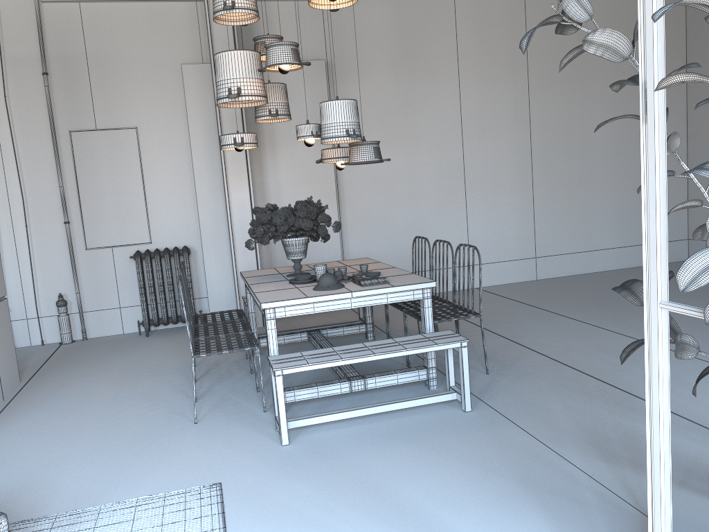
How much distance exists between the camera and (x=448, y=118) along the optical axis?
7.93 meters

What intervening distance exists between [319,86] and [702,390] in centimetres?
517

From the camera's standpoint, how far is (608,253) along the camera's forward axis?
8760mm

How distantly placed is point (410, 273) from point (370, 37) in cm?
403

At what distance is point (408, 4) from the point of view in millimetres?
7645

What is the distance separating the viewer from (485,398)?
4.17m

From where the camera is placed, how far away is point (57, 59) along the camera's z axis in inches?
265

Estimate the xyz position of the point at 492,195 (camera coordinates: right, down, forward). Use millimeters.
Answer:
(1846, -939, 8204)

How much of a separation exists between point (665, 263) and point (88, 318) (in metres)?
6.75

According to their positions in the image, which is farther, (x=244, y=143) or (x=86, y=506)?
(x=244, y=143)

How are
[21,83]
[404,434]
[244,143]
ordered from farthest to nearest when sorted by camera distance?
[21,83] > [244,143] > [404,434]

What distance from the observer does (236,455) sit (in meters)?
3.59

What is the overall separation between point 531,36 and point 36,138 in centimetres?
643

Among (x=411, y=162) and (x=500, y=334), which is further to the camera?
(x=411, y=162)

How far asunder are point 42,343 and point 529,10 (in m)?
7.27

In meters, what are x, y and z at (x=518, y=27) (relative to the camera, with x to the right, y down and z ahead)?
(2.14, -3.12, 8.04)

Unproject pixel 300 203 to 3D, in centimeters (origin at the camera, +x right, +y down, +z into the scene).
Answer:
(-46, -53, 518)

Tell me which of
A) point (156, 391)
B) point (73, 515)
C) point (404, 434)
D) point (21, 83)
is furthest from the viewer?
point (21, 83)

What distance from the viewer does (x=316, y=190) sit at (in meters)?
7.42

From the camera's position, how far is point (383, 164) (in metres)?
7.78

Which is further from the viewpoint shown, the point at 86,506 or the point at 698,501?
the point at 86,506

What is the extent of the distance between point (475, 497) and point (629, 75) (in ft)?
24.6

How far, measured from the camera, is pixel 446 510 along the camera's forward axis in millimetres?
2817
